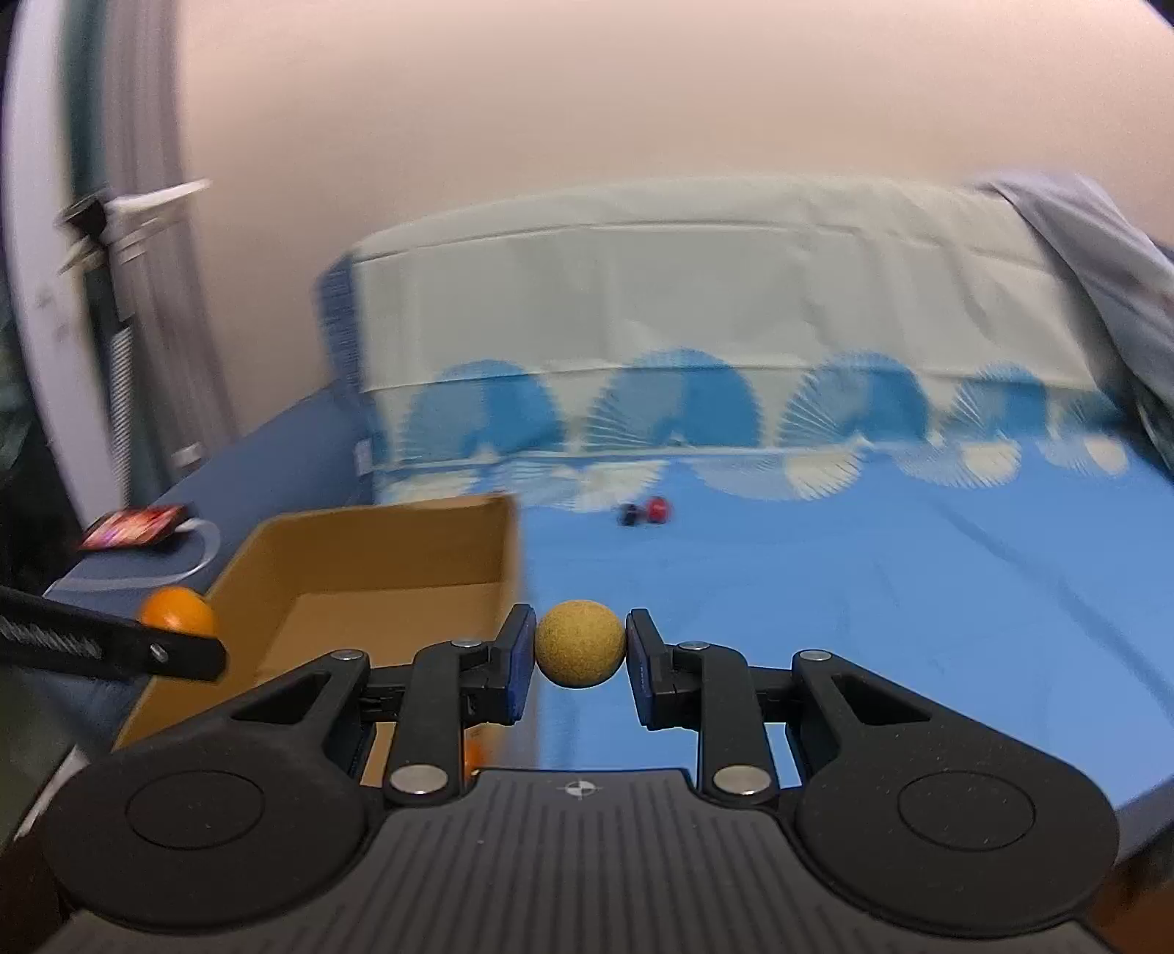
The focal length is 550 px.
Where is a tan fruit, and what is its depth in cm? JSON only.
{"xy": [580, 643], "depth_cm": 13.1}
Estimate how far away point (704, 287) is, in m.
0.765
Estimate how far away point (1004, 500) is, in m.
0.606
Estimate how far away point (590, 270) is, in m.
0.773
